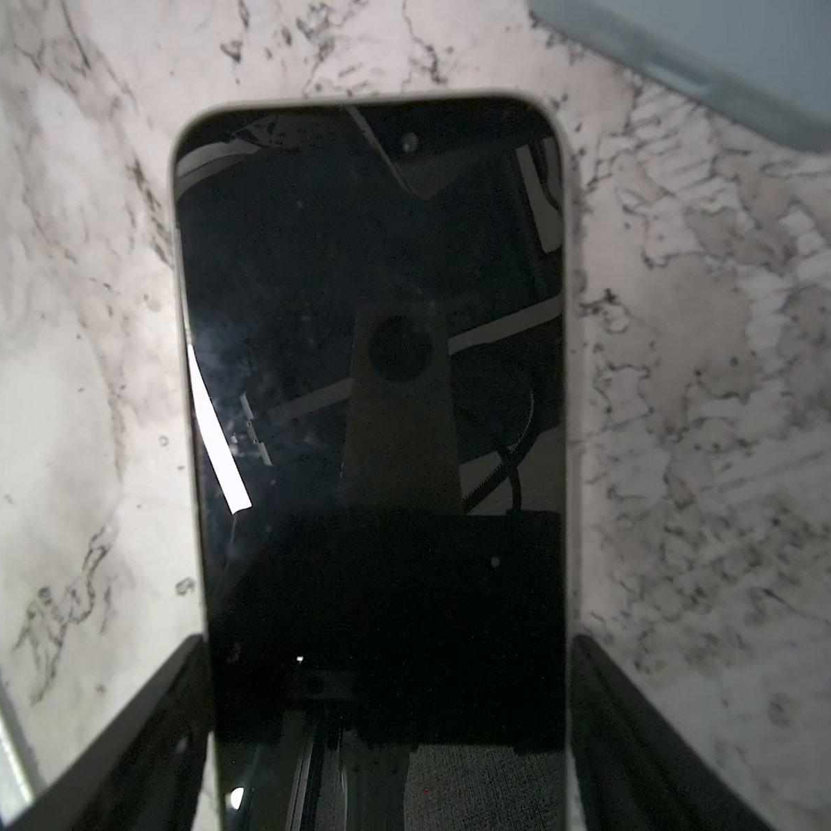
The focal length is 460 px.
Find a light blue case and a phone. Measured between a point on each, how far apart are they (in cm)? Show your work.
Light blue case: at (811, 70), depth ≈ 8.7 cm
Phone: at (373, 220), depth ≈ 8.8 cm
Difference in the image plane ≈ 8.7 cm
Depth difference = 8.8 - 8.7 = 0.1 cm
Total distance = √(difference in the image plane² + depth difference²) = √(8.7² + 0.1²) = 8.7 cm
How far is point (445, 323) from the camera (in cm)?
8.9
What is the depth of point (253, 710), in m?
0.096
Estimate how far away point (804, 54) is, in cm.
8.7
